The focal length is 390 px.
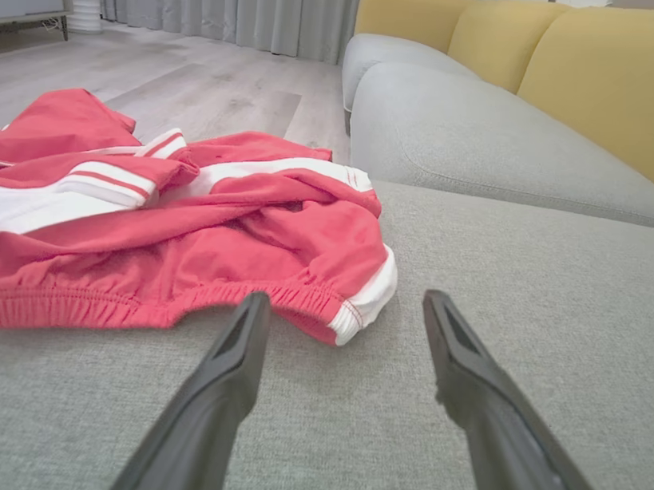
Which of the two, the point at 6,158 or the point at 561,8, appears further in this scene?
the point at 561,8

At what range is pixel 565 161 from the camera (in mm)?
677

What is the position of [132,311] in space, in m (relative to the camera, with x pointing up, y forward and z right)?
(-0.032, 0.191, -0.094)

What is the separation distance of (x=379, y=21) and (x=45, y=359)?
286.5cm

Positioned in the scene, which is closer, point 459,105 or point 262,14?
point 459,105

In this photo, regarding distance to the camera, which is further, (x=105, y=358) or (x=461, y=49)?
(x=461, y=49)

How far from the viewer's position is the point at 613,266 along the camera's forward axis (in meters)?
0.32

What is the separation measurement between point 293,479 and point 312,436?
0.062 ft

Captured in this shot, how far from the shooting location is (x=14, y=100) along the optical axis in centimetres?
149.0

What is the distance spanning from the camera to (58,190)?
0.22 metres

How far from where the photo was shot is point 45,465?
13.7 centimetres

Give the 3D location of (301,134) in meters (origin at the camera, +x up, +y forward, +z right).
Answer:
(0.469, 1.708, -0.106)

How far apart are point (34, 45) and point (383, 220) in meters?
2.80

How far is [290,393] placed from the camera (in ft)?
0.57

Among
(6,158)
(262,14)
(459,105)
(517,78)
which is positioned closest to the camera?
(6,158)

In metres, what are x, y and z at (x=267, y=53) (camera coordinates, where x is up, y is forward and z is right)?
(1.561, 3.302, -0.483)

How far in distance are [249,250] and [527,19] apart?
1869mm

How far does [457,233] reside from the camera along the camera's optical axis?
0.32 meters

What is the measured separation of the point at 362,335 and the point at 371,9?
2.82 metres

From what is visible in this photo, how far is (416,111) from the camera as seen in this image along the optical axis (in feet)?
2.73

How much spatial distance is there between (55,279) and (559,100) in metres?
1.45

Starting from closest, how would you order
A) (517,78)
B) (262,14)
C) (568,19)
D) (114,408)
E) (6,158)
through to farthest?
(114,408)
(6,158)
(568,19)
(517,78)
(262,14)

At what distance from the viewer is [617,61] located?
1009 mm
